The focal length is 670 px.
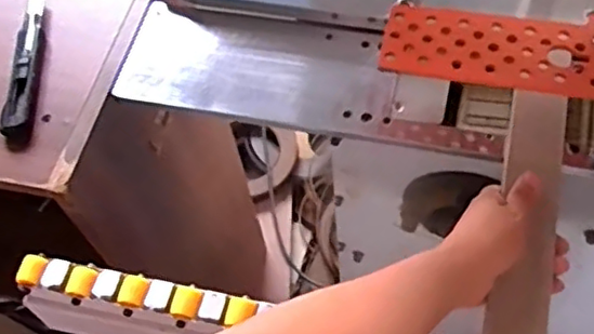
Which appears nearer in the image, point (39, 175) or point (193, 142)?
point (39, 175)

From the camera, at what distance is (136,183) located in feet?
2.73

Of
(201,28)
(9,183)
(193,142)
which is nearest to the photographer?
(9,183)

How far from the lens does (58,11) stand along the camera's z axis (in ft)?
2.59

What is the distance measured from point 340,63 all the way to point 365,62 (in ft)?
0.09

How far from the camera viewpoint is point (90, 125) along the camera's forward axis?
0.70 meters

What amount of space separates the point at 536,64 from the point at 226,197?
63.6cm

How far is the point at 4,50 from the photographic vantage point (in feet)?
2.46

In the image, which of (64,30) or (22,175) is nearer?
(22,175)

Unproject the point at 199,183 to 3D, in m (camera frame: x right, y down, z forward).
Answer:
(-0.143, 0.026, 1.009)

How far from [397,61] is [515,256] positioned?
0.21 metres

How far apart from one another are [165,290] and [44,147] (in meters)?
0.21

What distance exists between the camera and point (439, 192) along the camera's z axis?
721 mm

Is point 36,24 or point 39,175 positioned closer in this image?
point 39,175

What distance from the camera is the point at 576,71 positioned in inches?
23.25

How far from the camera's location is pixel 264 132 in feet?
5.62

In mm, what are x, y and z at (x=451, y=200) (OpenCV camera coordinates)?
(166, 37, 714)

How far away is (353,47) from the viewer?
0.73 m

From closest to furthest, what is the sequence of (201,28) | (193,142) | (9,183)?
(9,183) < (201,28) < (193,142)

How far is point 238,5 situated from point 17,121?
270 mm

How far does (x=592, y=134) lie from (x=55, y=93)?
0.54 meters

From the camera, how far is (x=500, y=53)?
612 mm

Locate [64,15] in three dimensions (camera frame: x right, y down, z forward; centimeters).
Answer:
(-26.1, -16.9, 78.6)
